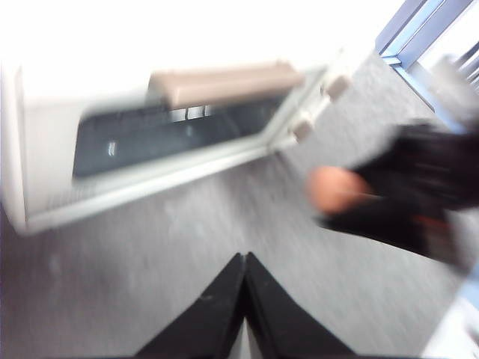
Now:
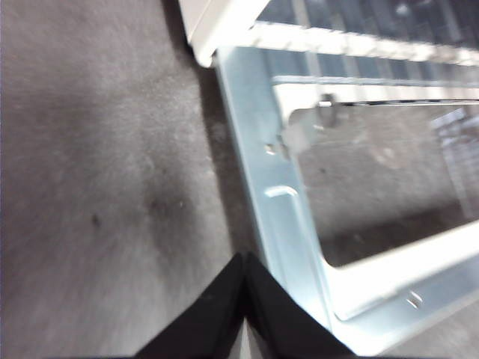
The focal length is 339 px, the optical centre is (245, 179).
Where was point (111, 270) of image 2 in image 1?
out of view
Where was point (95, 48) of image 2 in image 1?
out of view
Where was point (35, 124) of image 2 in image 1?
out of view
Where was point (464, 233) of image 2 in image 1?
hidden
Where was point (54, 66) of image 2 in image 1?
out of view
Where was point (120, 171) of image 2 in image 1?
out of view
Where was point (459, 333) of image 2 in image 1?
hidden
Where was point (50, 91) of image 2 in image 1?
out of view
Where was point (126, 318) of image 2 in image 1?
out of view
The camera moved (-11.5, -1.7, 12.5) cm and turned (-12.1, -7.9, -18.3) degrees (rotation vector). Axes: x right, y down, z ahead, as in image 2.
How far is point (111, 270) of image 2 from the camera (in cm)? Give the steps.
Match in image 1: out of view, so can't triangulate
Depth by eye ≈ 16.2 cm
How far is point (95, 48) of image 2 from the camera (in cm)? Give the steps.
Match in image 1: out of view, so can't triangulate
Depth by eye ≈ 18.8 cm
